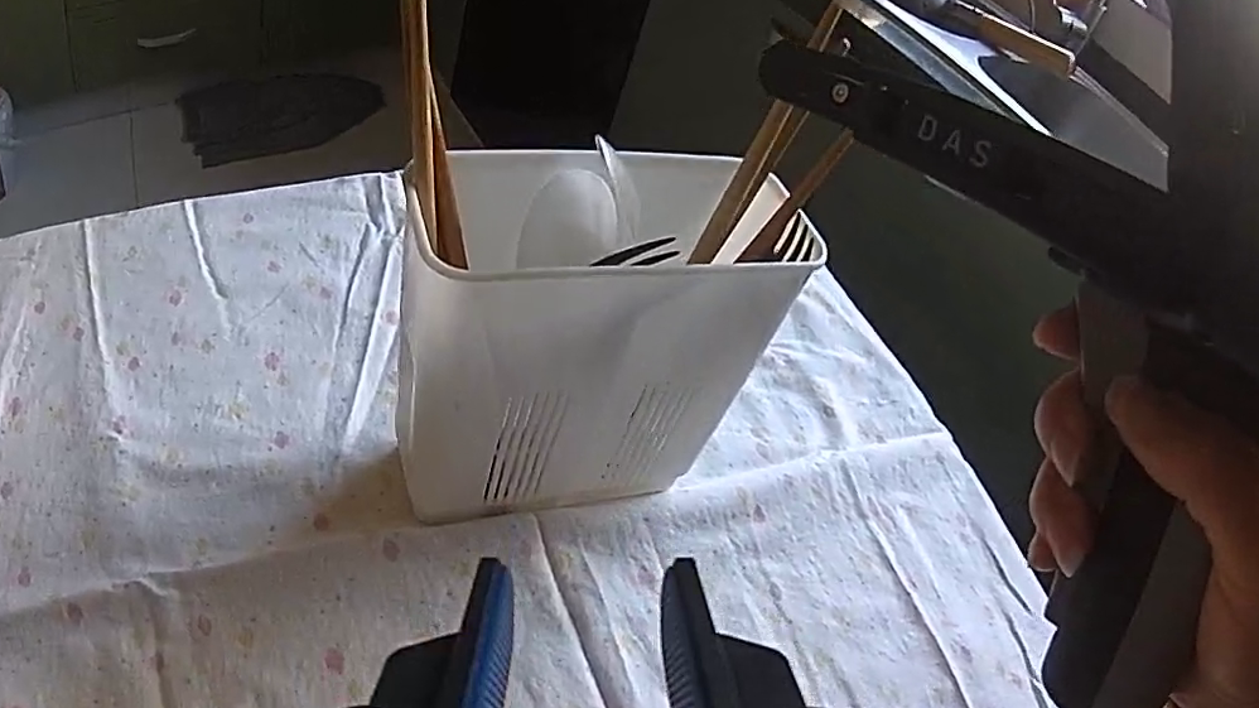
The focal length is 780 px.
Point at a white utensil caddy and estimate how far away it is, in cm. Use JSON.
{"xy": [593, 386], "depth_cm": 28.6}
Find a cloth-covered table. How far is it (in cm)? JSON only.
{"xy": [152, 525], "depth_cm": 30.5}
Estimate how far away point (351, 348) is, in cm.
39.5
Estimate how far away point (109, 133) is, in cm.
152.9
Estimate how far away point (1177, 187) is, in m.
0.116
